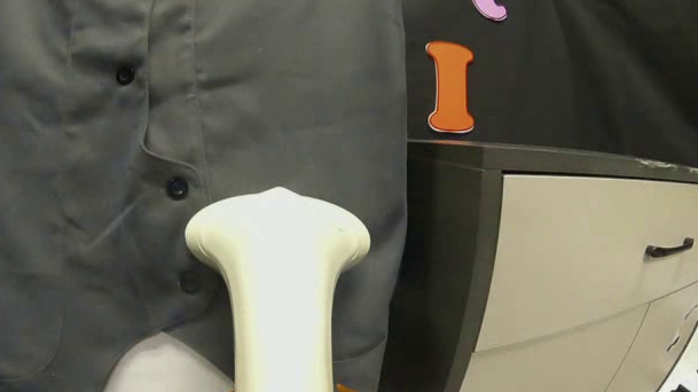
- Work out which of the dark grey button-up shirt at pixel (140, 134) and the surface at (506, 6) is closer to the camera.
- The dark grey button-up shirt at pixel (140, 134)
- For this image, determine the depth of the cabinet at pixel (577, 272).
- 28.1cm
- quick q: the surface at (72, 316) farther from cam than the cream garment steamer at pixel (277, 364)? Write 1 for yes and 0 for no.
- 1
- I'm trying to tell which is farther from the camera, the surface at (464, 2) or the surface at (374, 351).
- The surface at (464, 2)
- How far do you reckon the cabinet at pixel (577, 272) is from the dark grey button-up shirt at pixel (140, 134)?
- 37.4cm
- Say how far the cream garment steamer at pixel (277, 364) is from the surface at (72, 316).
- 23.3cm
- What is the true 3D distance from the surface at (506, 6) to the surface at (205, 176)?
- 136.7cm
